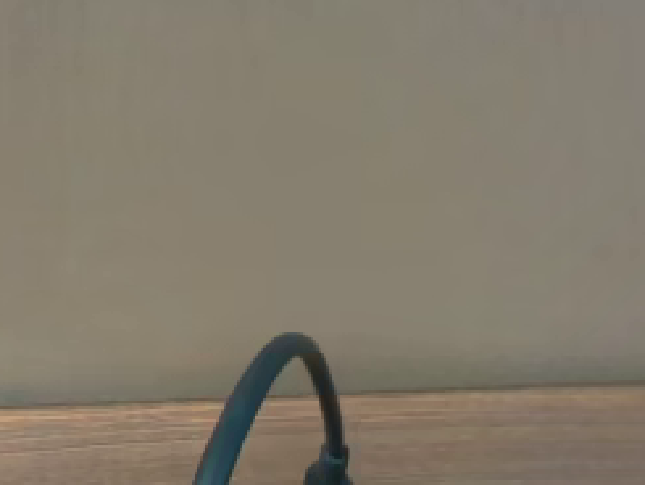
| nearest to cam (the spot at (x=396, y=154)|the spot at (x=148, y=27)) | the spot at (x=148, y=27) |
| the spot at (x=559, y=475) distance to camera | 57.4 cm |
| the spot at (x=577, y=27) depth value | 47.4 cm |
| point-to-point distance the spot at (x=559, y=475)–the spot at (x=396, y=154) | 24.4 cm |
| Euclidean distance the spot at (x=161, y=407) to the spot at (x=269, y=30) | 25.6 cm |
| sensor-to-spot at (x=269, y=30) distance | 42.8 cm |
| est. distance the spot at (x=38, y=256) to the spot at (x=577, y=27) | 31.4 cm |
